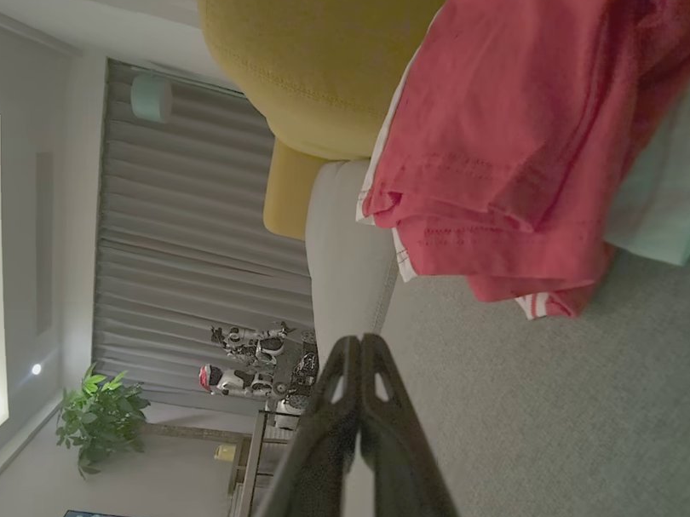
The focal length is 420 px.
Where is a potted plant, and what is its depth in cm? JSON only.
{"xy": [100, 422], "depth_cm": 325.6}
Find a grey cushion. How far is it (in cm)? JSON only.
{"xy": [368, 271], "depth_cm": 71.8}
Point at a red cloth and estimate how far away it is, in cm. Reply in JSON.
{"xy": [557, 58], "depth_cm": 13.4}
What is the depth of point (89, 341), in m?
3.923
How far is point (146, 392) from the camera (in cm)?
420.8
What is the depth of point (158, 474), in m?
3.318
